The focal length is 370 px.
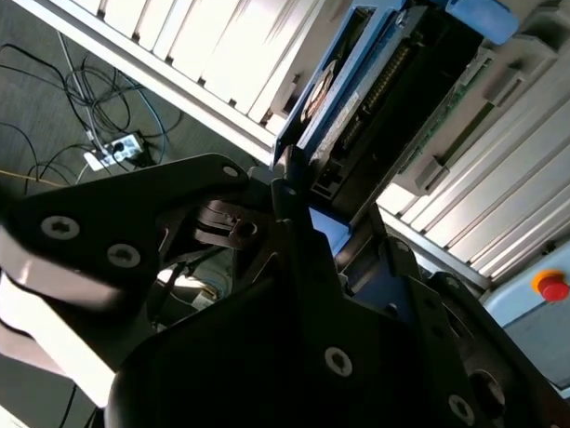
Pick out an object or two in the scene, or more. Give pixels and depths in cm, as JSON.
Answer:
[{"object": "disk", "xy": [364, 89], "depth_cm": 12.1}]

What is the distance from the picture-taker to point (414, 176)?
41.7 cm

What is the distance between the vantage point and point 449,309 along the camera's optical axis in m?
0.112

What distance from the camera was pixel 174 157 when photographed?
1346 mm

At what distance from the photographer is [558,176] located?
0.407 meters

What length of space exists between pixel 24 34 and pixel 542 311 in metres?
1.550

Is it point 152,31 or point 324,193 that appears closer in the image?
point 324,193

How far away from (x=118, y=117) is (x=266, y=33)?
1096 millimetres

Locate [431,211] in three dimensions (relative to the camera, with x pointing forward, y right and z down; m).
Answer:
(0.446, 0.179, -0.003)

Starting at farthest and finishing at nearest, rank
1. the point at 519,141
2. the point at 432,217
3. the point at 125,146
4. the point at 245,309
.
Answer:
the point at 125,146 → the point at 432,217 → the point at 519,141 → the point at 245,309

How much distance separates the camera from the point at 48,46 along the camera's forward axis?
3.915ft

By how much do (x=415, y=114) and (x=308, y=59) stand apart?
11.08 inches

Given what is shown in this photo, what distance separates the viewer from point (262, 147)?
1.412 ft

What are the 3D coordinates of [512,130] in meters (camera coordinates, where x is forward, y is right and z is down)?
(0.387, 0.244, -0.089)

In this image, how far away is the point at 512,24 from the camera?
0.104 m

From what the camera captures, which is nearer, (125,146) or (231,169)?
(231,169)

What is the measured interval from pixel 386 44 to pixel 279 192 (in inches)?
2.41

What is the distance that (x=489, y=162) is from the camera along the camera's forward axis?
16.03 inches
